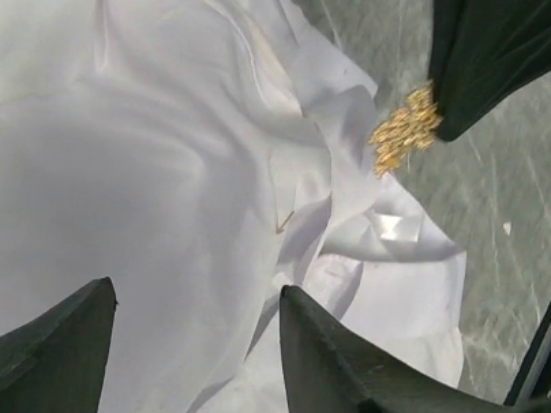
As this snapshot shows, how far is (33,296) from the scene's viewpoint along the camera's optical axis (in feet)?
0.707

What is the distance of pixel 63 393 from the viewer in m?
0.098

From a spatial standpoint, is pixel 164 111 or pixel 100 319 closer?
pixel 100 319

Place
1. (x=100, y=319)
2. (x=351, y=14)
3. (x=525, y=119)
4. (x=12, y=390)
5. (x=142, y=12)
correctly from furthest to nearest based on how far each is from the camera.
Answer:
(x=525, y=119)
(x=351, y=14)
(x=142, y=12)
(x=100, y=319)
(x=12, y=390)

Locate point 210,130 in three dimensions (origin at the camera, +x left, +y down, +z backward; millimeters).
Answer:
(24, -28, -196)

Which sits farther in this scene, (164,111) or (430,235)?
(430,235)

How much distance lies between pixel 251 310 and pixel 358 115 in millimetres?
111

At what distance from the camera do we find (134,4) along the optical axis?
8.35 inches

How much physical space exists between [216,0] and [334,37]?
12.8 cm

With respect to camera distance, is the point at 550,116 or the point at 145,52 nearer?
the point at 145,52

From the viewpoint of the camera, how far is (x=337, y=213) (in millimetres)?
232

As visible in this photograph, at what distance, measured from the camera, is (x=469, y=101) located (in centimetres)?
21.5

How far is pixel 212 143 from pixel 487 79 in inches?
4.11

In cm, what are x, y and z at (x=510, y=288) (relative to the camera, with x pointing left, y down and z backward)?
(-16.7, 5.9, -39.7)

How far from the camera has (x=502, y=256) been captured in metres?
0.394

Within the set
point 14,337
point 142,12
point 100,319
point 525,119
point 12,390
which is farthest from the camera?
point 525,119

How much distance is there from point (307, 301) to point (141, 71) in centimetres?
13.2

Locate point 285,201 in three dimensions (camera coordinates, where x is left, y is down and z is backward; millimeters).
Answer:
(-4, -2, -216)

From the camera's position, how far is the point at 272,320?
26.6 centimetres

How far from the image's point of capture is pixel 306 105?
0.299 metres

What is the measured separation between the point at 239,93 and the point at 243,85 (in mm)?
16

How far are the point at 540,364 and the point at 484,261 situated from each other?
0.101m

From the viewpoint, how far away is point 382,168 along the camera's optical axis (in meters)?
0.230
